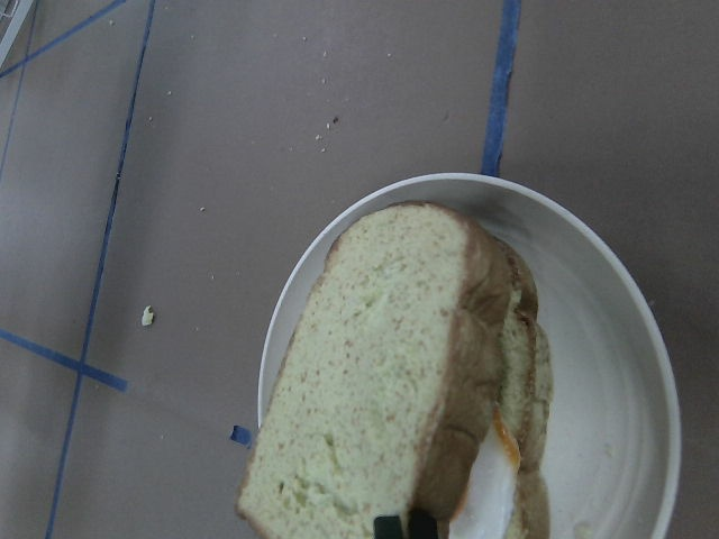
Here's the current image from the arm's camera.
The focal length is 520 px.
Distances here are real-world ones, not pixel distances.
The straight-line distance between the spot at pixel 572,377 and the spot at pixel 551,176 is 0.087 metres.
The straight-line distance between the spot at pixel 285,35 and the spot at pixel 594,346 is 0.301 metres.
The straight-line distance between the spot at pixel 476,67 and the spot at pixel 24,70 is 0.825 metres.
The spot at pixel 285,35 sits 0.374 metres from the camera.
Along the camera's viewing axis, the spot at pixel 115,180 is 0.518 metres out.
